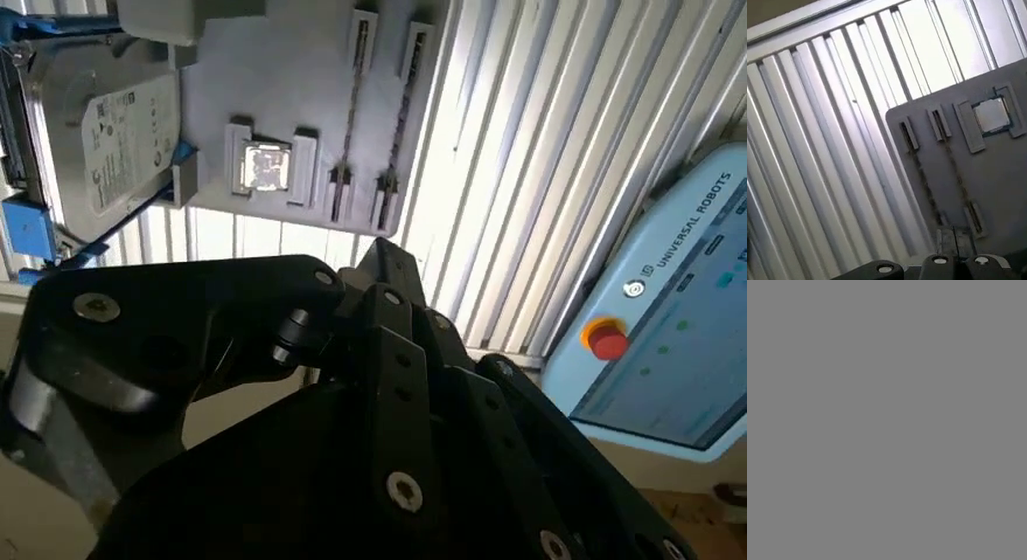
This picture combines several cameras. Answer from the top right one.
Q: Tell me the distance from the viewpoint to the ram at pixel <925, 183>.
A: 367 mm
Q: What is the direct line distance between the ram at pixel <925, 183> and the surface at <827, 258>?
A: 141 mm
Q: Give an estimate of the distance between the surface at <751, 70> and the surface at <917, 175>.
A: 216 mm
Q: How far does the camera sit from the surface at <878, 154>?
A: 381 mm
Q: Give me the range from the camera to the surface at <846, 118>.
A: 384 mm
Q: Tell me the distance between the camera and the surface at <827, 258>.
A: 392 mm
